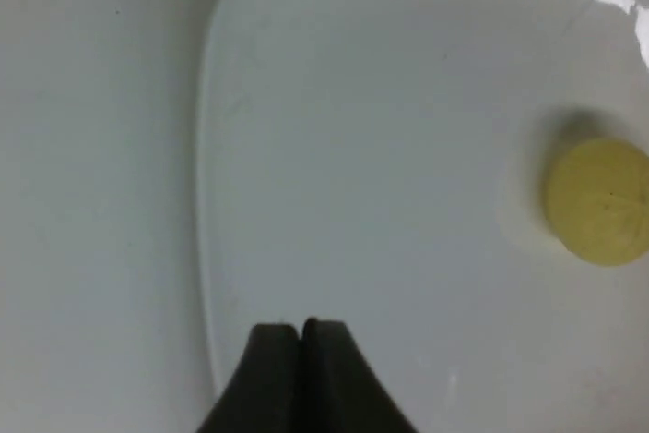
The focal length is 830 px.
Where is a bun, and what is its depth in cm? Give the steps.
Pixel: (604, 200)
Edge pixels: (597, 137), (609, 266)
Size in pixels = √((609 − 597)² + (266 − 137)²) = 130 px
Real size ≈ 5.6 cm
Distance = focal length × real size / size in pixels = 830 × 5.6 / 130 = 35.8 cm
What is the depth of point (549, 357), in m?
0.39
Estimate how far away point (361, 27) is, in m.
0.33
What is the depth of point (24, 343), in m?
0.27
